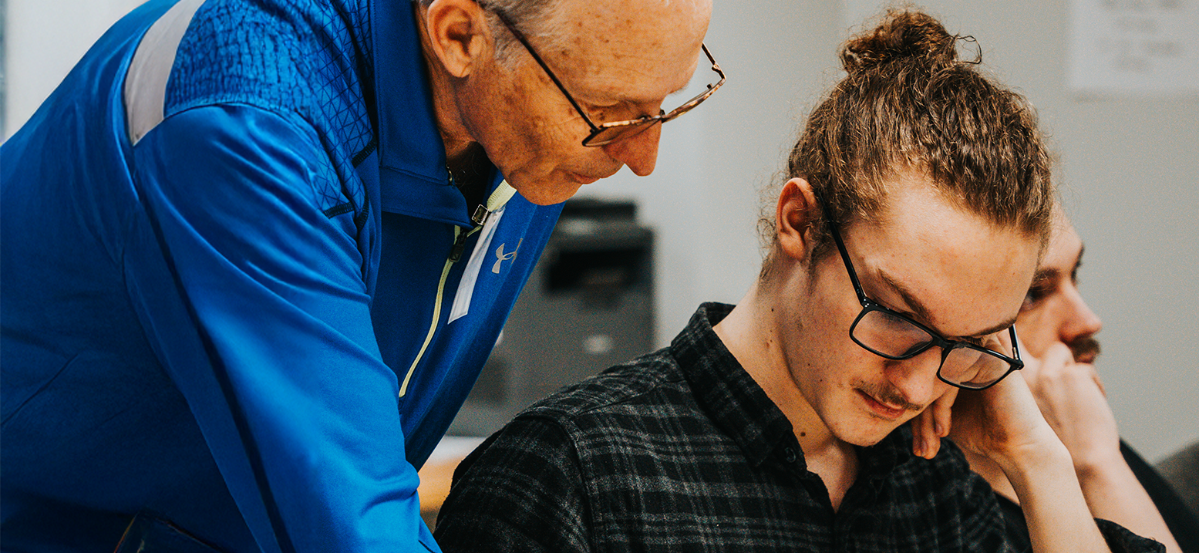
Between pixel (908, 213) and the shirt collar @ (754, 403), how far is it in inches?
Approximately 7.1 inches.

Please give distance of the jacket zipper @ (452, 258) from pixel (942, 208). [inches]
Approximately 12.8 inches.

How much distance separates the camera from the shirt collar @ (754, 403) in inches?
Approximately 44.6 inches.

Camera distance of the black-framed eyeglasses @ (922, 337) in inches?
Approximately 41.8 inches.

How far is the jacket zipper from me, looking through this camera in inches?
Approximately 41.5 inches.

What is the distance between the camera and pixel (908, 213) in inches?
Approximately 41.5 inches.

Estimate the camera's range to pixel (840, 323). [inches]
Approximately 42.3 inches.

